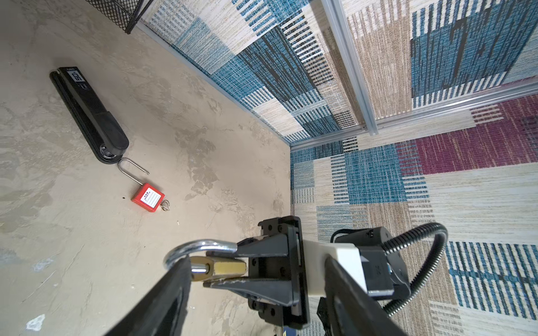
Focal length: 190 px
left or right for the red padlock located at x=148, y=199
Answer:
Left.
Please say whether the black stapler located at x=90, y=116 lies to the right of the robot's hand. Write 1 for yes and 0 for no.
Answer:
0
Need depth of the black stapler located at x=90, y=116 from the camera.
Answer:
30 cm.
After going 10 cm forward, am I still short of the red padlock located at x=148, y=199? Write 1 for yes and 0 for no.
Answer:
1
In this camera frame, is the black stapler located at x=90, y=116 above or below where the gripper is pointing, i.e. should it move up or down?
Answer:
Up.
